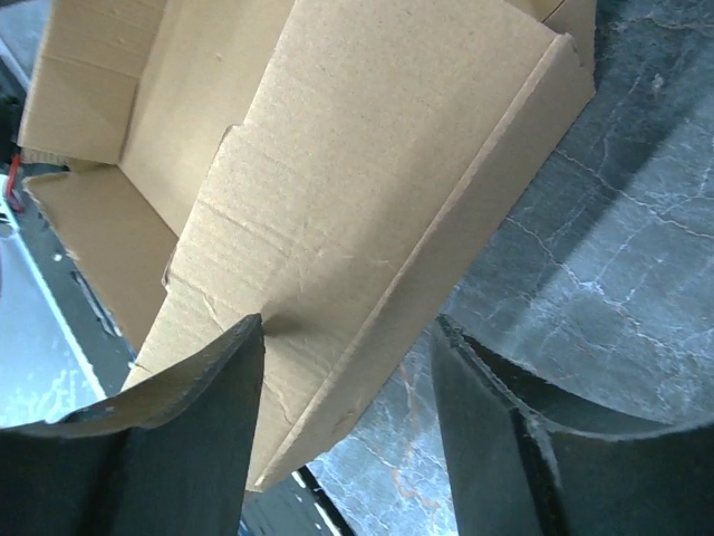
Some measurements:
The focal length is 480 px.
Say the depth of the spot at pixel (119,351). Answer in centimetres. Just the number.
34.1
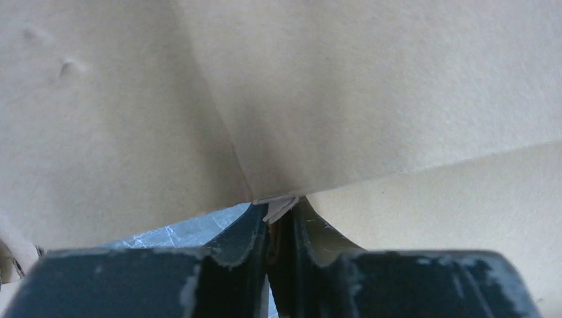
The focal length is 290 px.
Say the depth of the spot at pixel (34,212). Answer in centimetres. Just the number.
15.9
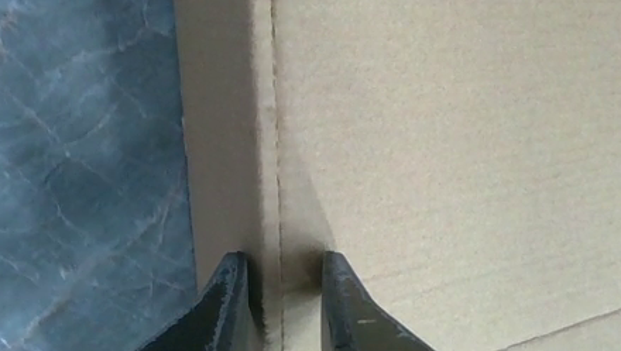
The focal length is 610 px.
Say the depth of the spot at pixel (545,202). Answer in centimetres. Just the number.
17.9
